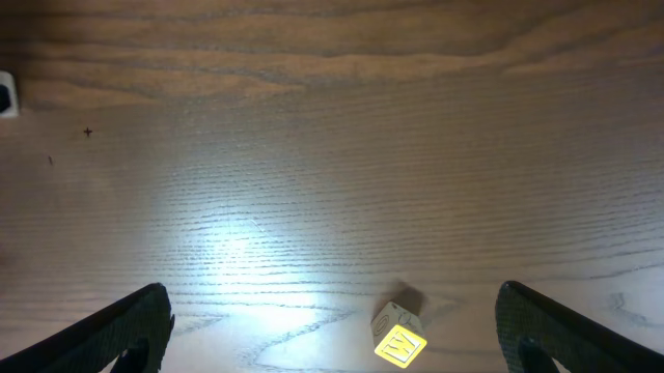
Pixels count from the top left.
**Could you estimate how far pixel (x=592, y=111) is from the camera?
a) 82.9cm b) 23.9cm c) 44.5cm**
b

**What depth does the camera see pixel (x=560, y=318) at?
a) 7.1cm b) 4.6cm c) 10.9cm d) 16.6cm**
a

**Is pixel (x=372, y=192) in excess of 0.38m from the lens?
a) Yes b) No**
b

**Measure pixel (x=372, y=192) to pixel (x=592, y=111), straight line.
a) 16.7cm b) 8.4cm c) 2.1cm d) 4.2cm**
a

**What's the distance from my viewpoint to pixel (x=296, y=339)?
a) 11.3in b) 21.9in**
a

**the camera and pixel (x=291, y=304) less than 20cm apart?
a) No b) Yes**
a

